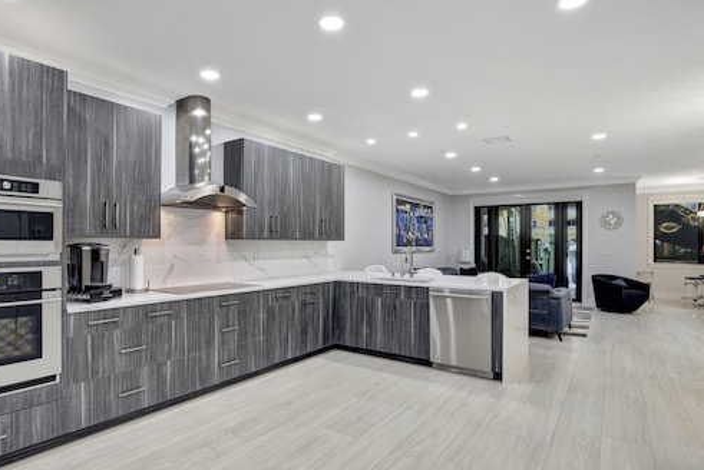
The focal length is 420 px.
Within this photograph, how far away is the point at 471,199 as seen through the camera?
10490 millimetres

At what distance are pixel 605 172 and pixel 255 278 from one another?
269 inches

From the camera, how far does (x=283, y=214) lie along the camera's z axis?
15.0 ft

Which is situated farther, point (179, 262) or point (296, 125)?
point (296, 125)

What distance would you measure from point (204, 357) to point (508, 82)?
3356 mm

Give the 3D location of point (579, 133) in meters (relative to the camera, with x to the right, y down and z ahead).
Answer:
(2.72, -1.21, 5.25)

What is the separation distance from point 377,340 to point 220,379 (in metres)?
1.82

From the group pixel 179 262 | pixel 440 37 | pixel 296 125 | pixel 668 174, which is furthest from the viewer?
pixel 668 174

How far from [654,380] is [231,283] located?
414 cm

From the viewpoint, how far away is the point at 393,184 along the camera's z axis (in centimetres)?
776

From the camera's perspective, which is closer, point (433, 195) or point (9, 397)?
point (9, 397)

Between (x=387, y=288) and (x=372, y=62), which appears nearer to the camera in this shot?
(x=372, y=62)

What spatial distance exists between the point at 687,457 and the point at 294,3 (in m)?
3.49

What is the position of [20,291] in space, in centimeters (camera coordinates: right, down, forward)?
(-188, 32, 224)

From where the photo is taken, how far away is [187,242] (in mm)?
3930

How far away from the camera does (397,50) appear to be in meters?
2.98

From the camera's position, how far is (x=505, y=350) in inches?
151

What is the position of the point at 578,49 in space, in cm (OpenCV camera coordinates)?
(154, -127, 301)

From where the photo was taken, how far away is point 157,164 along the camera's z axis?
10.8ft

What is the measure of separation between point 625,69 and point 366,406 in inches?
128

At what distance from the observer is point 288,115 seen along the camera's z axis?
14.4 feet

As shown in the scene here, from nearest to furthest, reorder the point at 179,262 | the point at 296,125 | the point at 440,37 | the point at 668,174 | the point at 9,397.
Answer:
the point at 9,397 → the point at 440,37 → the point at 179,262 → the point at 296,125 → the point at 668,174

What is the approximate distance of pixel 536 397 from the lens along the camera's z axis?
3489 mm
